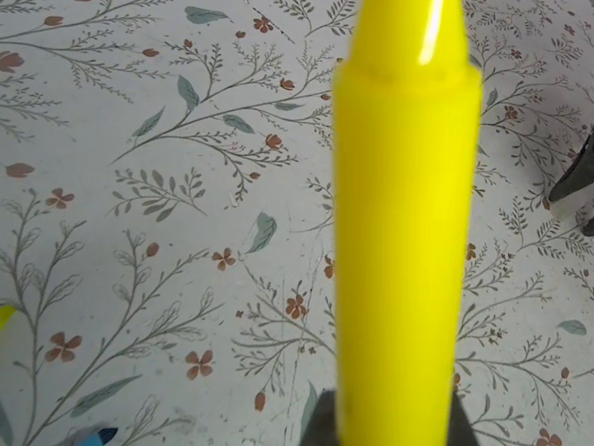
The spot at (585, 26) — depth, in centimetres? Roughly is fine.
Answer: 54 centimeters.
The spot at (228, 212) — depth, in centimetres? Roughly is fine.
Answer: 32 centimeters.
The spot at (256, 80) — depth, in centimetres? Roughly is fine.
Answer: 37 centimeters.
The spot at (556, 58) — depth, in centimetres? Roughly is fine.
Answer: 49 centimeters.
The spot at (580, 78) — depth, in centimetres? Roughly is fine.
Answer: 48 centimeters.
